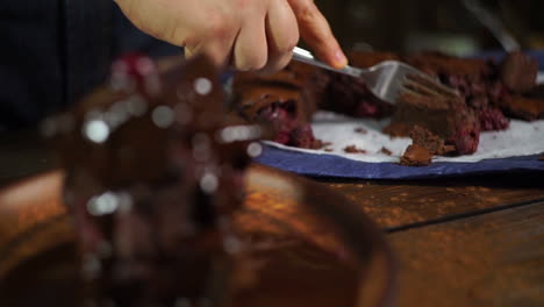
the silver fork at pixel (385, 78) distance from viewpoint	0.603 m
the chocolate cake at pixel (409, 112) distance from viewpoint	0.577 m
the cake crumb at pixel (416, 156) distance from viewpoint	0.509 m
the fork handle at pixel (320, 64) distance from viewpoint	0.575 m
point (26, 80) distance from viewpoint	0.679 m
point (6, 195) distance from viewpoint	0.375 m
